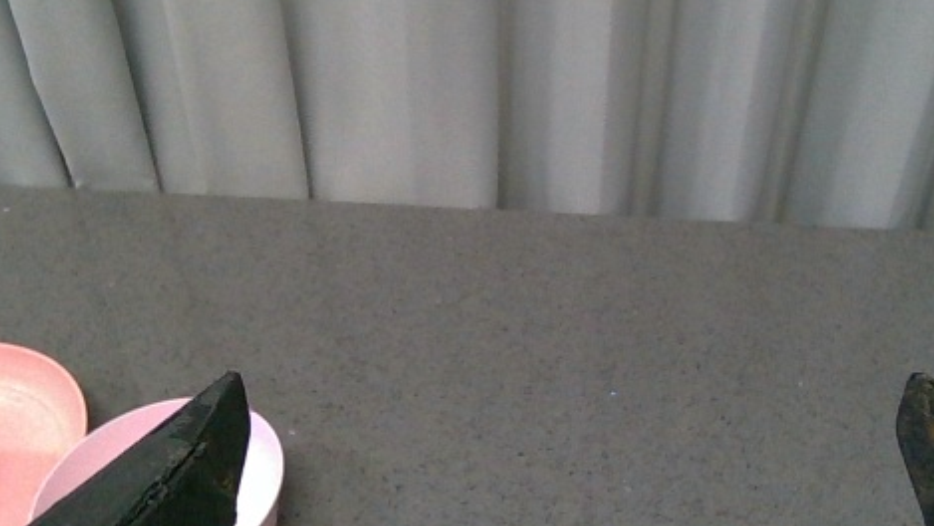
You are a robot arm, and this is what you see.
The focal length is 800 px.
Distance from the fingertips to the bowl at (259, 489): 37 cm.
